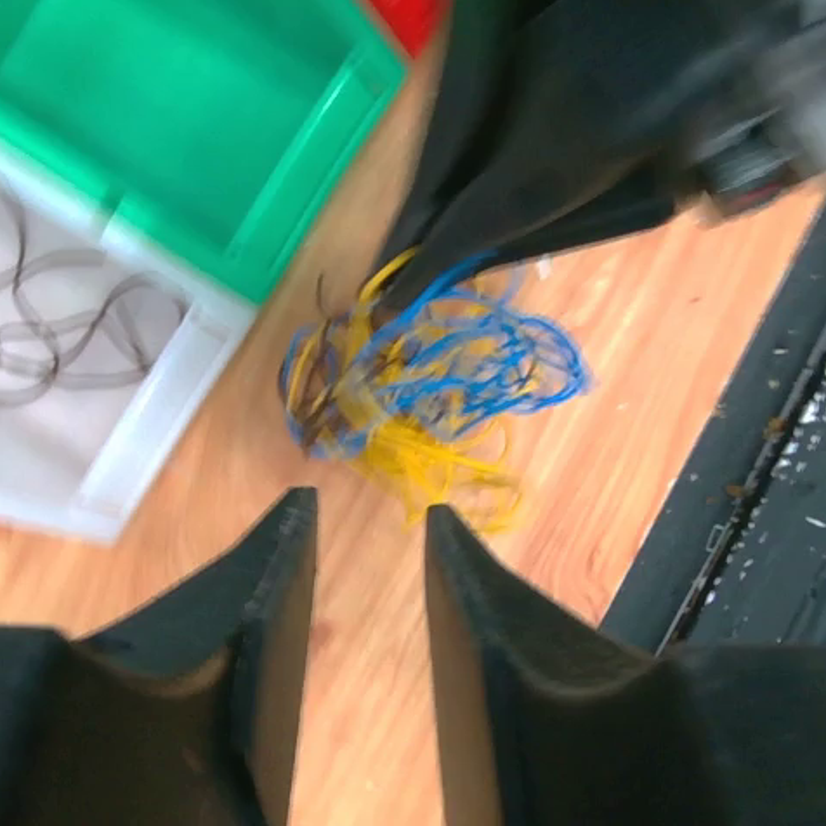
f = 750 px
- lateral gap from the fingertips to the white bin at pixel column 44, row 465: 15.0cm to the left
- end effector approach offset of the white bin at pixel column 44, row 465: 11.6cm
